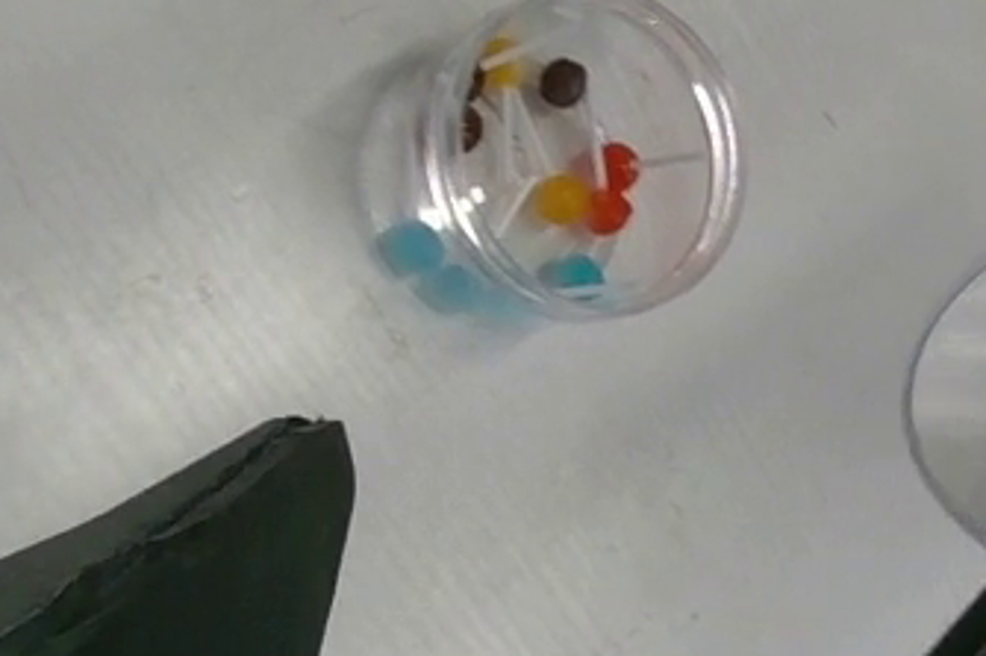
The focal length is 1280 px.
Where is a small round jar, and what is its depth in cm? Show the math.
Pixel: (554, 142)
Endpoints: (365, 175), (734, 138)
Size in pixels = √((734 − 365)² + (175 − 138)²) = 371 px
Actual size ≈ 10.7 cm
Depth = focal length × actual size ÷ size in pixels = 1280 × 10.7 ÷ 371 = 36.9 cm
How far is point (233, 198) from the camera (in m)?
0.320
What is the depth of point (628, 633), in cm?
36.8
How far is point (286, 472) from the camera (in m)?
0.126
